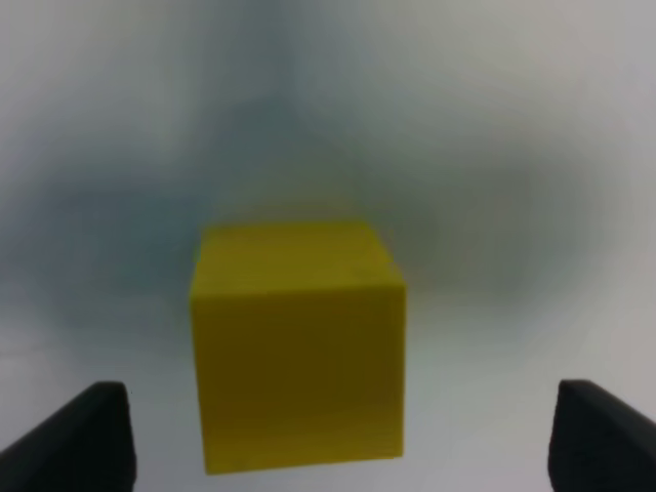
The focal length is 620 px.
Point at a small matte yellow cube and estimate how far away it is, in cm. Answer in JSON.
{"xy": [299, 302], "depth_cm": 11.8}
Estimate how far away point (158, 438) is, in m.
0.164
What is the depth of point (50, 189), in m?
0.141
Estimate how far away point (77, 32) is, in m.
0.132
